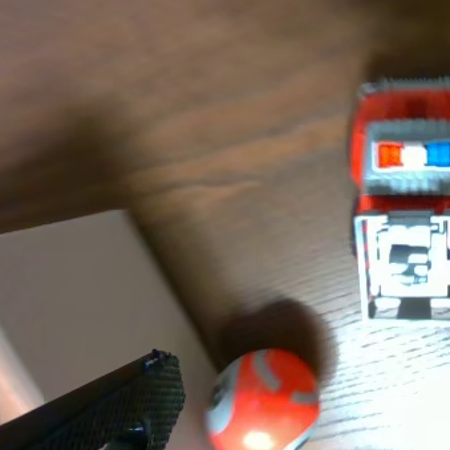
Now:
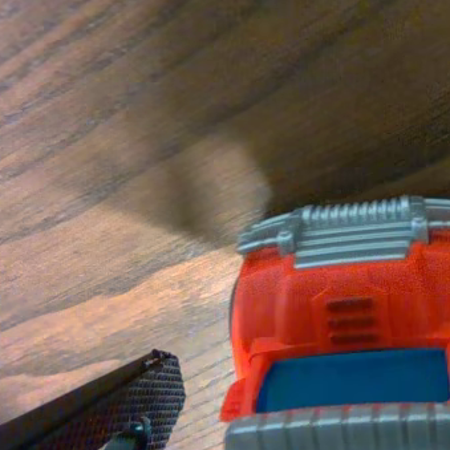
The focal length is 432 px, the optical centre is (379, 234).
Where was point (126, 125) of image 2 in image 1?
[301, 43]
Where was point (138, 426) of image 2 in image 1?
on the gripper
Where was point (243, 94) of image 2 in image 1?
[365, 33]
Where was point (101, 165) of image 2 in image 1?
[282, 63]
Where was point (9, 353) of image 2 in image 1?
[199, 171]
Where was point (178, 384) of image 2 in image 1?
on the gripper
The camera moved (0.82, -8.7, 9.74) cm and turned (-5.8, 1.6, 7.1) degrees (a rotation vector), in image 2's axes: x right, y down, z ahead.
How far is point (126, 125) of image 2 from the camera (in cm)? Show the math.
Same point in image 1: (301, 43)
Lens distortion: small
With the camera's turn undone = (301, 43) rotated by (5.8, -1.6, -7.1) degrees = (257, 0)
Shift in x = 257 − 126 = 131 px
Pixels from centre = 257 − 379 = -122 px
Depth = (focal length × move right − pixels from centre × move ahead) / shift = (432 × 0.82 − (-122) × 9.74) / 131 = (354.24 − (-1188.28)) / 131 = 1542.52 / 131 = 11.8 cm
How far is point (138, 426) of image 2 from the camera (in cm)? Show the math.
Same point in image 1: it moves with the camera, so can't triangulate
Estimated depth ≈ 8.2 cm
